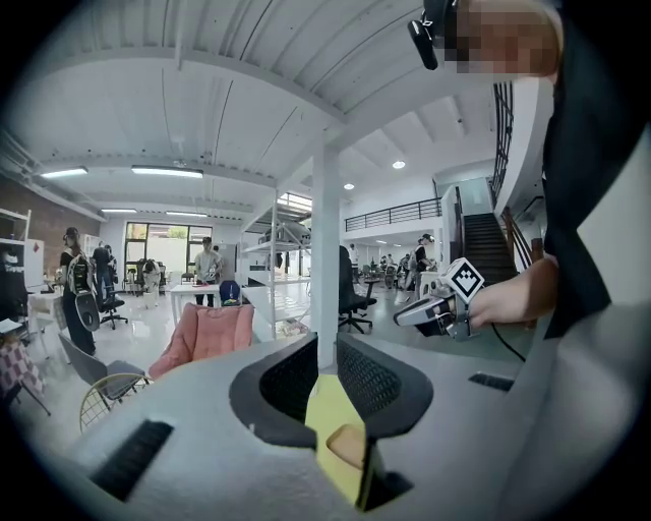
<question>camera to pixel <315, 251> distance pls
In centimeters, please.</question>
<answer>169 cm.</answer>
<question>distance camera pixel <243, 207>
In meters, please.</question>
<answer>4.17 m.</answer>
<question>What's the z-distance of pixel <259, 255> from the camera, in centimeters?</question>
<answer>627 cm.</answer>
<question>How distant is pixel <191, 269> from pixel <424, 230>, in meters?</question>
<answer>9.53 m.</answer>
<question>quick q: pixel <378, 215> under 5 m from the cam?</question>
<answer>No.</answer>
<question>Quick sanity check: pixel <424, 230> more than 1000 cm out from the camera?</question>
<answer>No.</answer>
